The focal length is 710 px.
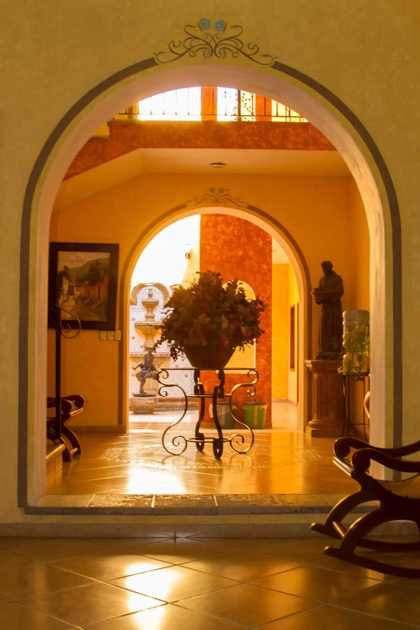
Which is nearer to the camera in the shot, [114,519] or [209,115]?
[114,519]

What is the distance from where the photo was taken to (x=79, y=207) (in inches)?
352

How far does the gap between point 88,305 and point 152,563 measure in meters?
5.54

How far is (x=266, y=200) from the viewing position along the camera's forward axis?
30.0 ft

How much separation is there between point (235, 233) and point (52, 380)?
5253 millimetres

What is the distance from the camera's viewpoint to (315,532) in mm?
4184

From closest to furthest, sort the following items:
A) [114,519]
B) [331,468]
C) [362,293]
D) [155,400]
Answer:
[114,519], [331,468], [362,293], [155,400]

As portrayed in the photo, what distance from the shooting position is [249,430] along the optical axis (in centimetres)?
746

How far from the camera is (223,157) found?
8.39 metres

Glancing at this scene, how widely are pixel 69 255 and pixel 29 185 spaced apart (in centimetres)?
459

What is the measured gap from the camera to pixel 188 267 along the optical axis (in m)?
16.5

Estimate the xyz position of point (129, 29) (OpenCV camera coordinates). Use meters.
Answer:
(-0.50, -1.75, 4.38)

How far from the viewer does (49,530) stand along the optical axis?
412 cm

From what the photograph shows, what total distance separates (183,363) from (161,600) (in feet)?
45.7

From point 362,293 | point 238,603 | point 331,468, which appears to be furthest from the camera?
point 362,293

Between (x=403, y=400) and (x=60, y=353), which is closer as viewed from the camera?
(x=403, y=400)

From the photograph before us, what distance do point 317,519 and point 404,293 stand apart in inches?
57.5

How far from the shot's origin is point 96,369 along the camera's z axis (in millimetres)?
8836

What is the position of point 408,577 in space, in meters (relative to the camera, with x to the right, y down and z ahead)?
(0.92, 1.22, 3.31)

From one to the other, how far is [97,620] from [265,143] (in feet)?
20.2

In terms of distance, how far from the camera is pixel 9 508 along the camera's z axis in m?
4.18

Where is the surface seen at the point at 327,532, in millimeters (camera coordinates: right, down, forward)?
(641, 1187, 3893)

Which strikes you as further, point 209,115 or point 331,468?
point 209,115
